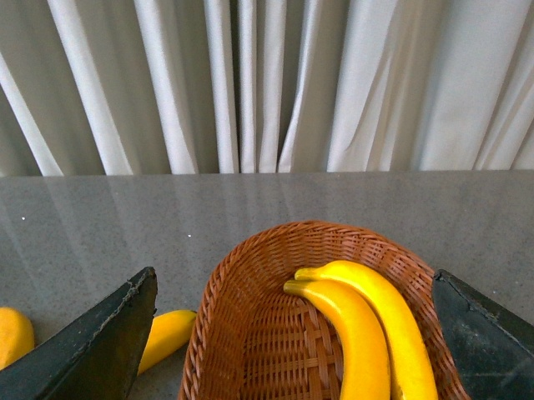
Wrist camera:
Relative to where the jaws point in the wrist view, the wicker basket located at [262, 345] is 221 mm down.
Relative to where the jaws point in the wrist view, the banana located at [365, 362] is 176 mm down.
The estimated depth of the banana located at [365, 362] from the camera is 268 mm.
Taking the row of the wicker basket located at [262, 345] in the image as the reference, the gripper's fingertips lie above it.
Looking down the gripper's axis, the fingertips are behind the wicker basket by 142 mm.
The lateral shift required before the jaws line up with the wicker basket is 13 mm left.
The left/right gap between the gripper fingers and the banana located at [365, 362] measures 72 mm right.
